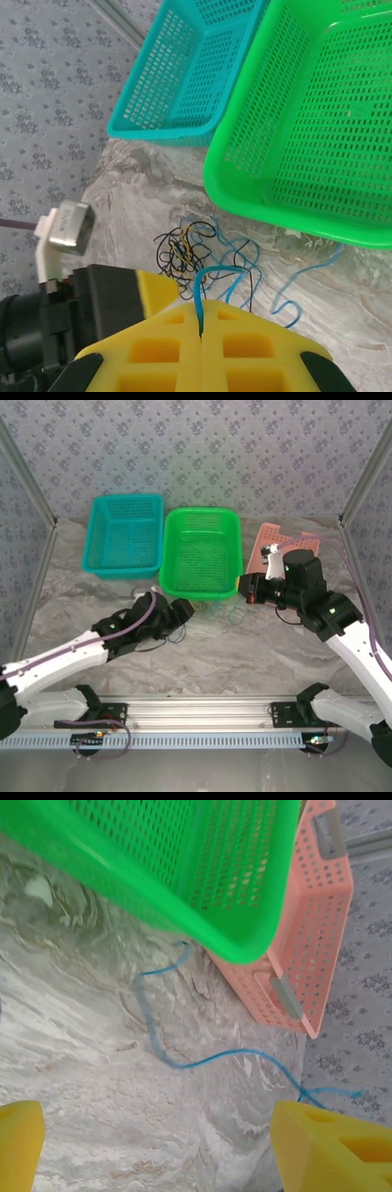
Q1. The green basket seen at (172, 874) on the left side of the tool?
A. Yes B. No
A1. B. No

